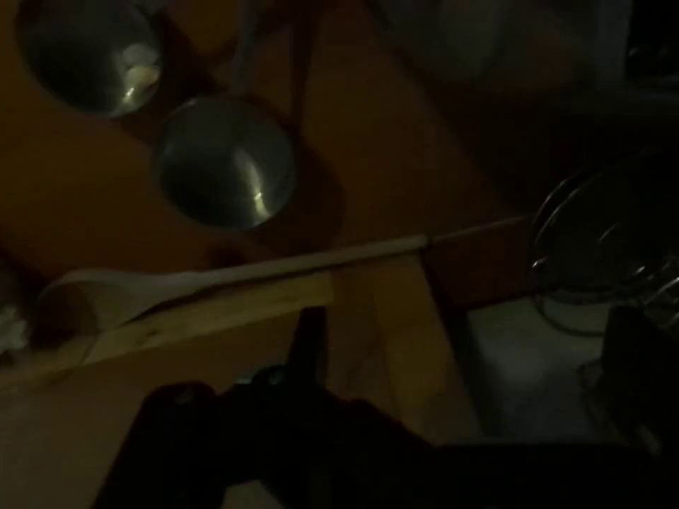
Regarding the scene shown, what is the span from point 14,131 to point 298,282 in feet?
0.705

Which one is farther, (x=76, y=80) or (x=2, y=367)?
(x=2, y=367)

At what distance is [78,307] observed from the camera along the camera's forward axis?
42.7cm

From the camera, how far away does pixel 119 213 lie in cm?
38.7

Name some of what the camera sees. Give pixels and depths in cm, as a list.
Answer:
- wooden spoon (268, 269): 42.0 cm

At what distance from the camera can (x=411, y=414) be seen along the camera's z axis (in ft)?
1.016

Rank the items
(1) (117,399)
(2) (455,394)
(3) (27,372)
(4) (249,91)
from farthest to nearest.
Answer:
(3) (27,372) → (1) (117,399) → (4) (249,91) → (2) (455,394)

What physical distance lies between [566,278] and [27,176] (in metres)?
0.405

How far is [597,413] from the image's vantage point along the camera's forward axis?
0.390 meters

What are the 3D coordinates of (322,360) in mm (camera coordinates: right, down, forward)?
(-4, 28, 139)

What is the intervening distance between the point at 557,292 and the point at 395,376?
202mm

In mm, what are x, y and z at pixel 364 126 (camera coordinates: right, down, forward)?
(18, -89, 361)

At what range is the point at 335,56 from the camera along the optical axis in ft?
1.085

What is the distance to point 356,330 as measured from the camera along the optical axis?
0.373m

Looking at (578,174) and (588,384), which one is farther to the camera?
(588,384)

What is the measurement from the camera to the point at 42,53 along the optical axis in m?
0.298

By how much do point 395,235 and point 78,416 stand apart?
26.8 centimetres

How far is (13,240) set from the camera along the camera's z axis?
393 millimetres
